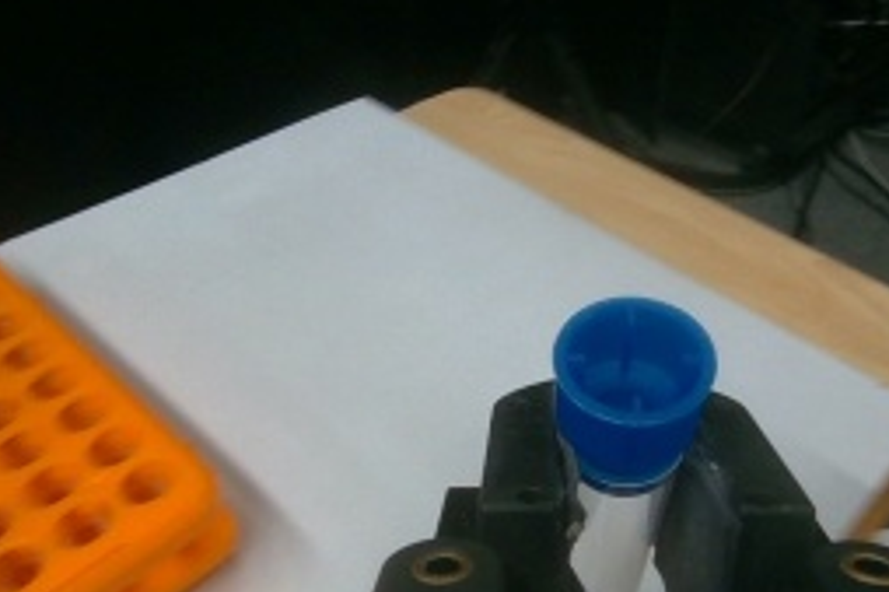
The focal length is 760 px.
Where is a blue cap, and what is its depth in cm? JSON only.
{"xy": [635, 348], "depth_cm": 8.2}
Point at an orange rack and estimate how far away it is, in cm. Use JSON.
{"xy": [15, 516], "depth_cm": 24.0}
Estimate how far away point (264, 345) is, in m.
0.367
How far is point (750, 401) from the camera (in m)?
0.344
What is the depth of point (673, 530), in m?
0.092
